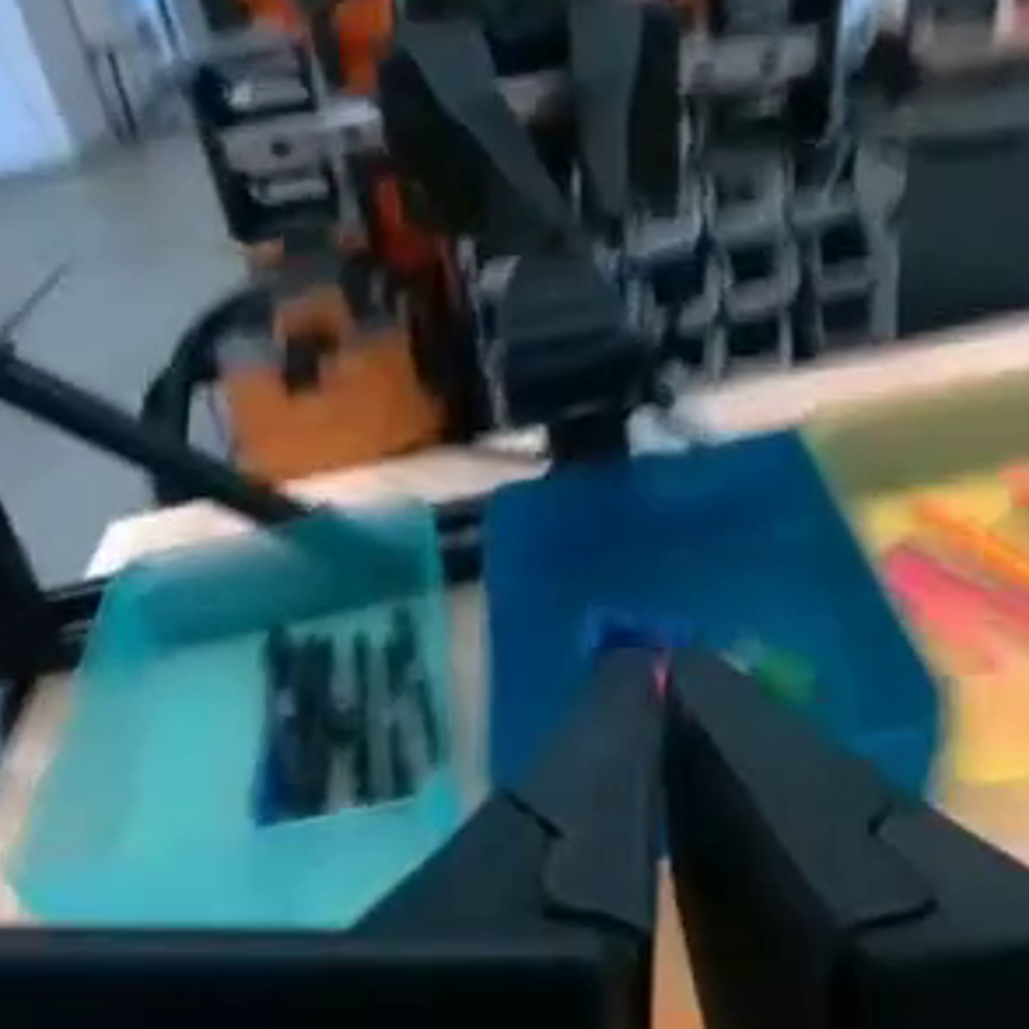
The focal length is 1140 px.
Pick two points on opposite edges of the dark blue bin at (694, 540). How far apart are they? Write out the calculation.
Physical size ≈ 20.2 cm
Edge pixels: (491, 614), (897, 614)
Apparent size = 897 − 491 = 406 px
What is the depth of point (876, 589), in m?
0.506
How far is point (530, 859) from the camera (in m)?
0.065
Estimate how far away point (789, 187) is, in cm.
213.4
